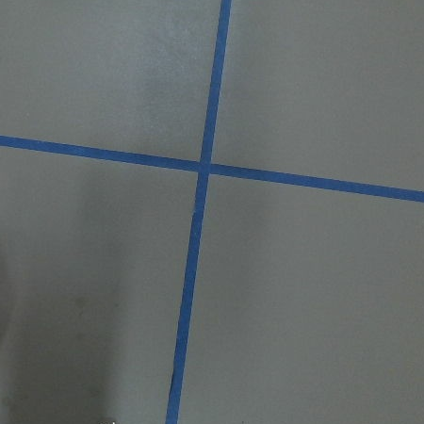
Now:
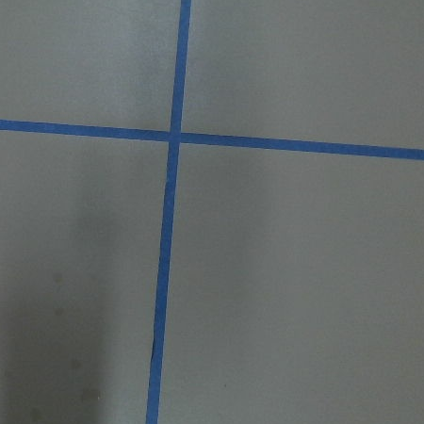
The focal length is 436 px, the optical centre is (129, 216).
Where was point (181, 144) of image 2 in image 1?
[210, 175]
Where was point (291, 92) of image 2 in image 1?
[323, 130]
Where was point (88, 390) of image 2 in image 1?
[105, 418]
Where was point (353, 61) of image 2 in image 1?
[387, 102]
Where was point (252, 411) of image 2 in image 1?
out of view
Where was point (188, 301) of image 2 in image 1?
[210, 335]
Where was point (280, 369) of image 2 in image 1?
[298, 409]
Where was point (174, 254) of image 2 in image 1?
[198, 286]
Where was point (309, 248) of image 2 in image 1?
[334, 288]
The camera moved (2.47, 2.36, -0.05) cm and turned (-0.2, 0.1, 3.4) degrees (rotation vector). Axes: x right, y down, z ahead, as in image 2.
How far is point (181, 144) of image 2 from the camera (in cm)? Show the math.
In image 1: (210, 175)
Lens distortion: small
Without the rotation = (210, 175) rotated by (0.2, -0.1, -3.4) degrees = (207, 169)
Disparity in x = 207 − 181 = 26 px
Pixels from centre = 207 − 129 = 78 px
Depth = (focal length × move right − pixels from centre × move ahead) ÷ disparity = (436 × 2.47 − 78 × (-0.05)) ÷ 26 = (1076.92 − (-3.9)) ÷ 26 = 1080.82 ÷ 26 = 41.6 cm
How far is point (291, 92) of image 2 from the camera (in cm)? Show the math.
In image 1: (323, 130)
Lens distortion: small
Without the rotation = (323, 130) rotated by (0.2, -0.1, -3.4) degrees = (317, 117)
Disparity in x = 317 − 291 = 26 px
Pixels from centre = 317 − 129 = 188 px
Depth = (focal length × move right − pixels from centre × move ahead) ÷ disparity = (436 × 2.47 − 188 × (-0.05)) ÷ 26 = (1076.92 − (-9.4)) ÷ 26 = 1086.32 ÷ 26 = 41.8 cm
